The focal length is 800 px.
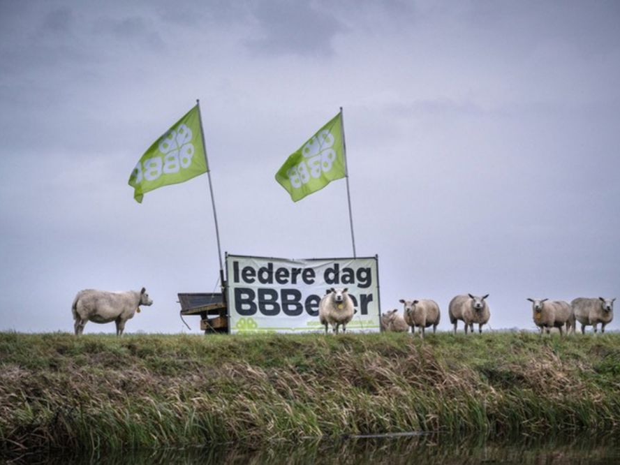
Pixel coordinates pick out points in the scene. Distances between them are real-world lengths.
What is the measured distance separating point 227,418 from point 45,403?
4.03 m

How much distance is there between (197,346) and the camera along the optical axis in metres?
22.0

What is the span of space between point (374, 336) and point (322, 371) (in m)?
3.53

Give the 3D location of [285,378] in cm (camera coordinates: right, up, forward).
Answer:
(-59, -358, 1974)

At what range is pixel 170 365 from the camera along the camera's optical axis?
2066cm

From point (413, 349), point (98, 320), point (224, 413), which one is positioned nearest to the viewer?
point (224, 413)

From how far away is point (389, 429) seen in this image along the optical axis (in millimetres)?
18631

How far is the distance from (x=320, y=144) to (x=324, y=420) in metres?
13.5

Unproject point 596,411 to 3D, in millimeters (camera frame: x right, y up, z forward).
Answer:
(7197, -4498, 20119)

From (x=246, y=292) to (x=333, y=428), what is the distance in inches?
334

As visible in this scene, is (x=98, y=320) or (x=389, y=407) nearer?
(x=389, y=407)

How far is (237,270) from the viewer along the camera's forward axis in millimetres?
26153

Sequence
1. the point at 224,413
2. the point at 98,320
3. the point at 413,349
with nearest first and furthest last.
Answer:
the point at 224,413
the point at 413,349
the point at 98,320

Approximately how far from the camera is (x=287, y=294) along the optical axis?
26629 mm

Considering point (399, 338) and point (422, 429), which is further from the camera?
point (399, 338)

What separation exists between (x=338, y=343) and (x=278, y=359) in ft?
6.86

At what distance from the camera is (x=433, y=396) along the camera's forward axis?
19375mm

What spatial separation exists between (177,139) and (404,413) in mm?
13741

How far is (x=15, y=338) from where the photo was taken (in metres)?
21.9

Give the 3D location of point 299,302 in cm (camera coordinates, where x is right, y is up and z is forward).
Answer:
(-34, -234, 2674)

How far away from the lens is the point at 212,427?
1754 centimetres

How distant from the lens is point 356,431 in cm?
1845

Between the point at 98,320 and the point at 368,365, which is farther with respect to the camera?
the point at 98,320
